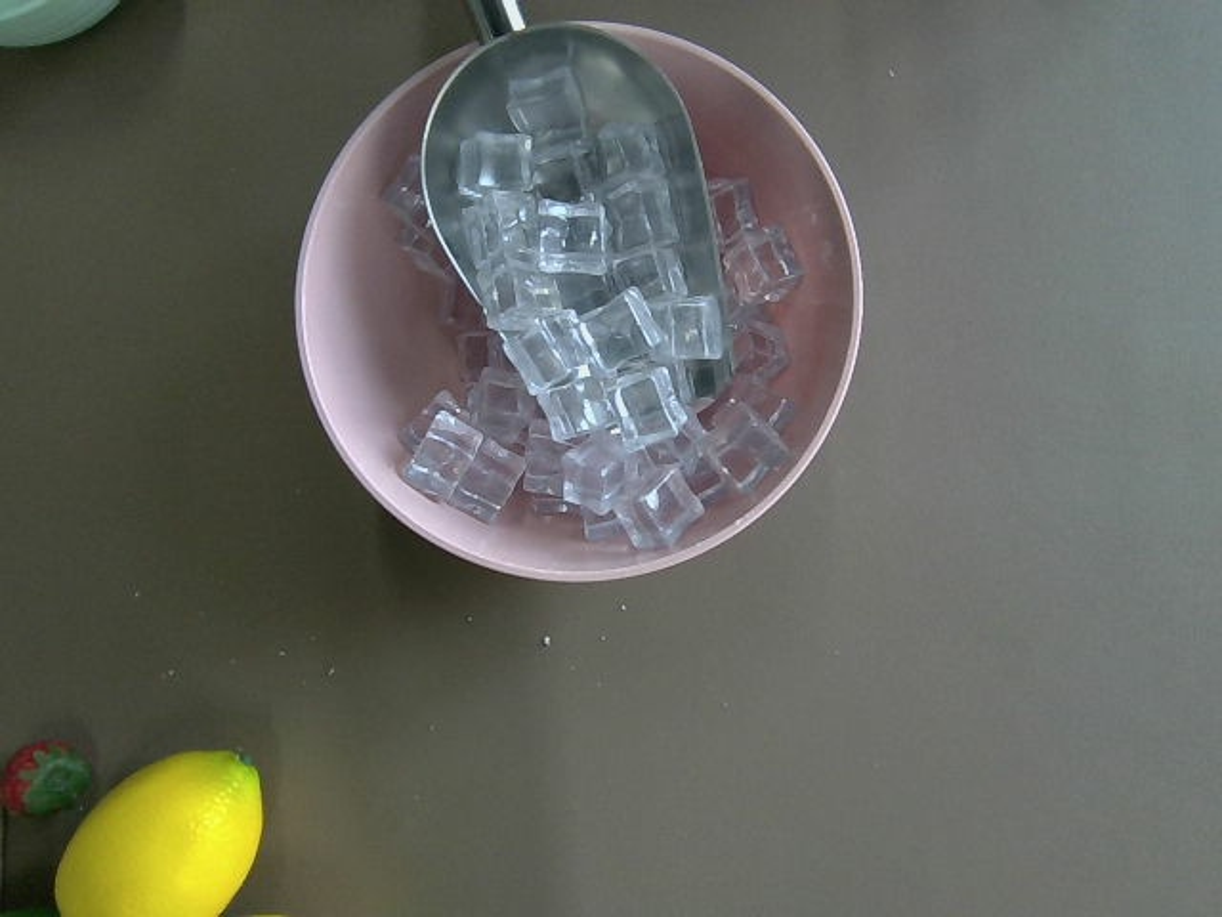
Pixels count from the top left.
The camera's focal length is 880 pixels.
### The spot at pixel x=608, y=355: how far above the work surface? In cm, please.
8.6 cm.

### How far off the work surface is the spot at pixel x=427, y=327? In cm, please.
2.4 cm.

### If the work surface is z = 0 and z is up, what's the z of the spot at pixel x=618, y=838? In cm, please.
0.0 cm.

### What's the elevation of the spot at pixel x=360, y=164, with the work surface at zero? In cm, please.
8.9 cm.

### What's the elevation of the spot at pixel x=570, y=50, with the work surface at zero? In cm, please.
10.3 cm.

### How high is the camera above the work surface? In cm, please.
39.9 cm.

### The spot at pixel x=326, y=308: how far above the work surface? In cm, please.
8.4 cm.

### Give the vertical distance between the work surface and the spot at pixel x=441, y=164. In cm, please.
9.5 cm.

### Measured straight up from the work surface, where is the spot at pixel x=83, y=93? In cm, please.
0.0 cm.

